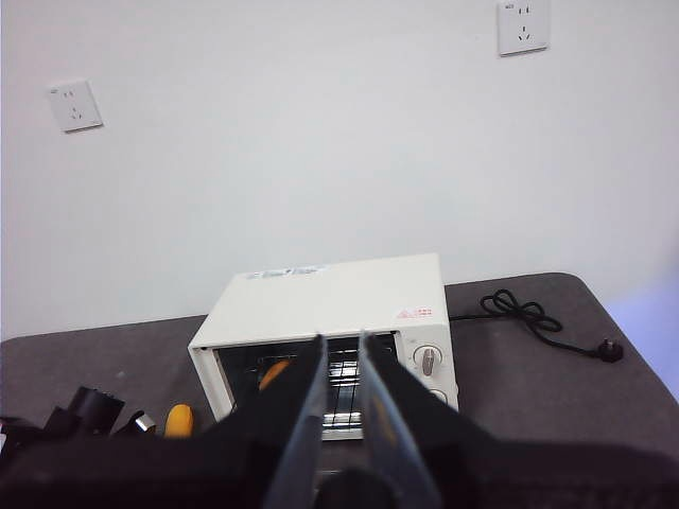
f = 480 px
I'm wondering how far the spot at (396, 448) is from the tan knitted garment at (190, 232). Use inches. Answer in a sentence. I can't find the tan knitted garment in this picture.
Can you see the oven? (yes/no) Yes
